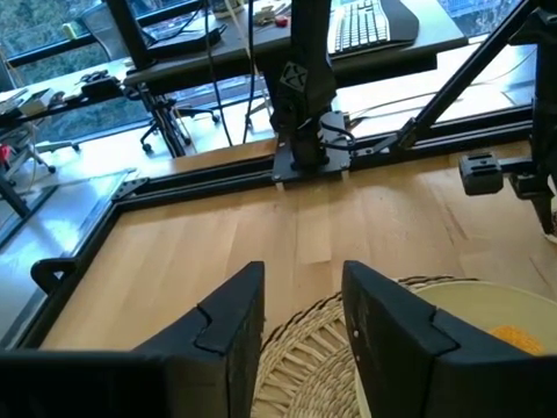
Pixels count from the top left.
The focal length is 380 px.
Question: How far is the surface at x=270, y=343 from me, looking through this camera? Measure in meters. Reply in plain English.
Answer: Measured from the camera, the surface at x=270, y=343 is 0.394 meters away.

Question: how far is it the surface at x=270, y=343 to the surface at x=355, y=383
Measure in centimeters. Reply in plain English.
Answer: The distance from the surface at x=270, y=343 to the surface at x=355, y=383 is 11.3 centimeters.

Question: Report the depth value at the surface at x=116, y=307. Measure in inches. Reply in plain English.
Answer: Along the camera's viewing axis, the surface at x=116, y=307 is 20.0 inches out.

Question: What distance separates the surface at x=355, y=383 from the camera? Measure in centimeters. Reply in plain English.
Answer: Measured from the camera, the surface at x=355, y=383 is 30.6 centimeters away.

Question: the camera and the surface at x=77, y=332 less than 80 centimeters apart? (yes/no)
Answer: yes

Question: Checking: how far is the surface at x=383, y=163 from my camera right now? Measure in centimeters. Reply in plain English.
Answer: The depth of the surface at x=383, y=163 is 62.7 centimeters.

